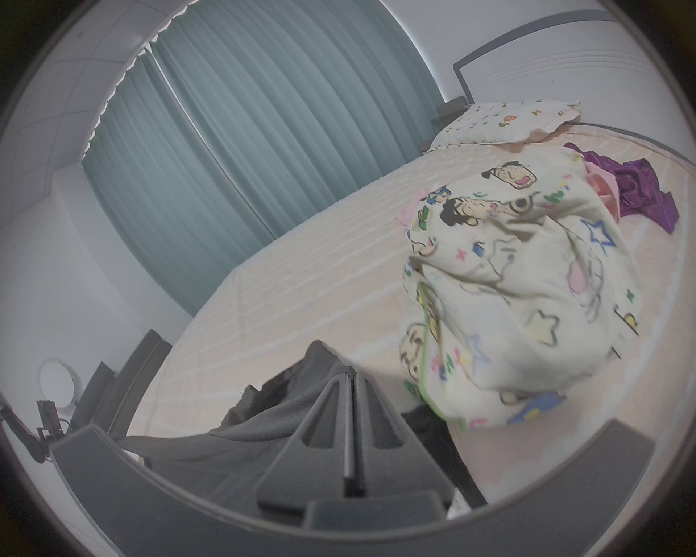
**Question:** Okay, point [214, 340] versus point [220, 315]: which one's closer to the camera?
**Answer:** Point [214, 340]

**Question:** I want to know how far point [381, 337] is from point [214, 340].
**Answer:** About 18.7 inches

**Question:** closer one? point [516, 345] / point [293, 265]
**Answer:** Point [516, 345]

